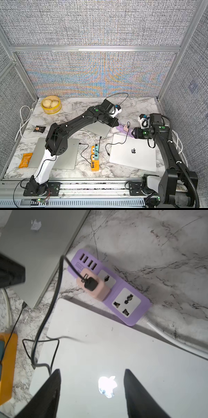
Q: Does the grey laptop at (38, 246) appear deeper in the image than the spot at pixel (194, 283)?
[A] No
[B] Yes
A: [B] Yes
Q: Estimate the camera's range to the spot at pixel (183, 300).
[A] 20.2 cm
[B] 38.8 cm
A: [A] 20.2 cm
Q: Estimate depth: the spot at pixel (137, 393).
[A] 7.2 cm
[B] 15.0 cm
A: [A] 7.2 cm
Q: Looking at this photo, is the spot at pixel (80, 239) or the spot at pixel (178, 236) farther from where the picture was taken?
[A] the spot at pixel (80, 239)
[B] the spot at pixel (178, 236)
A: [A] the spot at pixel (80, 239)
